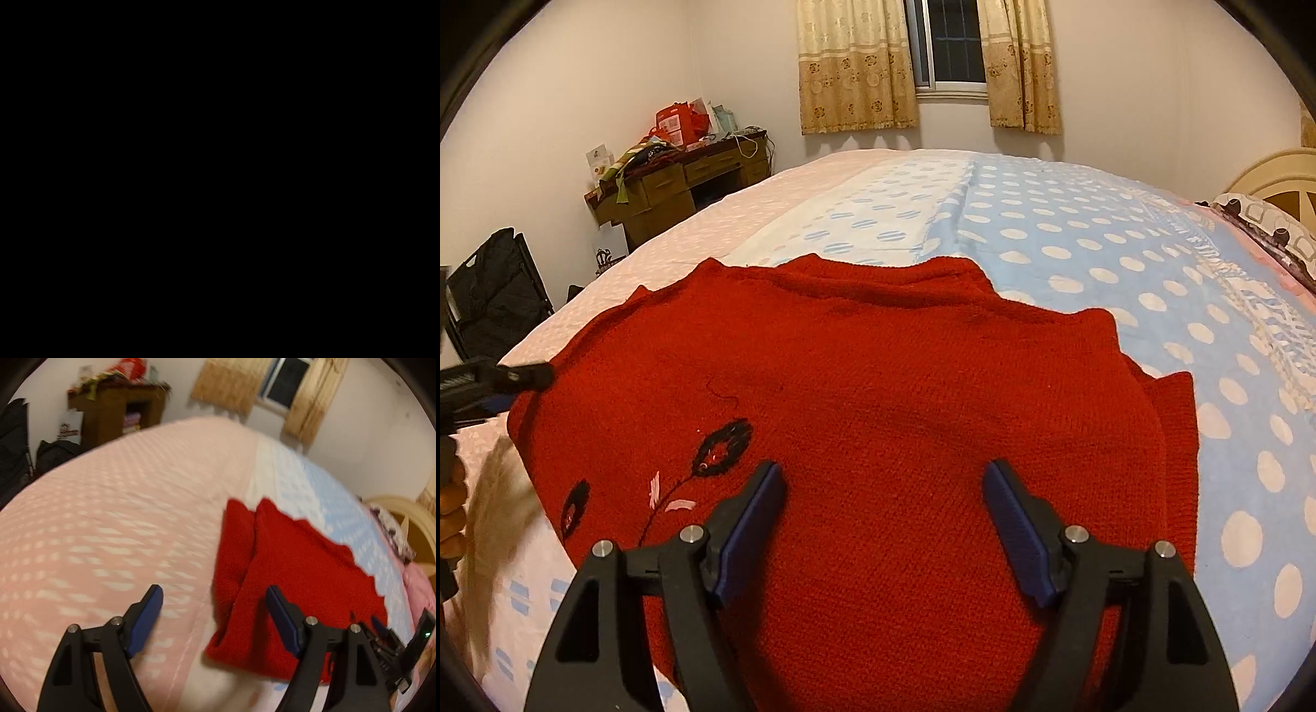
The blue dotted cover at 1152,286 is at a depth of 23.9 centimetres.
Along the optical axis, the cluttered wooden desk at 681,181 is offset behind the spot at pixel 1146,300 by 112.8 centimetres.
The spot at pixel 975,303 appears at a camera distance of 18.8 centimetres.
Of the spot at pixel 681,169 and the red knitted sweater at 878,394, the camera is closer to the red knitted sweater at 878,394.
With the spot at pixel 630,159 set to zero depth, the spot at pixel 994,150 sits at 55.6 centimetres.
